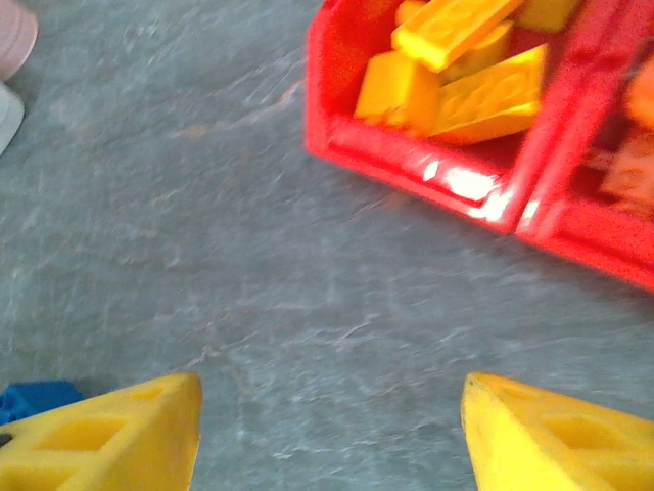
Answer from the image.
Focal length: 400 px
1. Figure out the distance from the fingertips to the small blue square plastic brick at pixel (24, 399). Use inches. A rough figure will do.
9in
